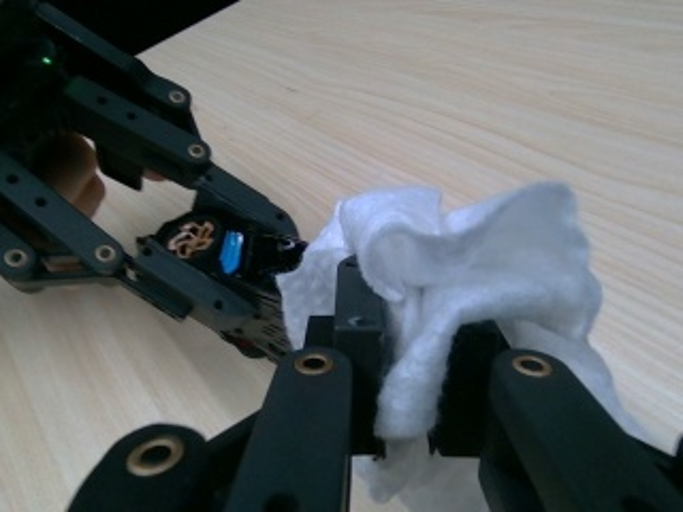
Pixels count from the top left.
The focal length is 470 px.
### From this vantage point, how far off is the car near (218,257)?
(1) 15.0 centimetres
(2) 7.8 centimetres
1

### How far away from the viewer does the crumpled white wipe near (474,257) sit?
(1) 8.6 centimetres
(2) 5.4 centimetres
1

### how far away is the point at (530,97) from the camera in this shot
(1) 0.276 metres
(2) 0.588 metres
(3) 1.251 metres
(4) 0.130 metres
1

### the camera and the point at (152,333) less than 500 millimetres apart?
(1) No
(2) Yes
2

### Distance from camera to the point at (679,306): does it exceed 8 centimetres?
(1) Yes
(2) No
1

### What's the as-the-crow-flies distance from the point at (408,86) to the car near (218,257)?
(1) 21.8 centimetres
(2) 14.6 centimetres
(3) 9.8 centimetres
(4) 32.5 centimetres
1

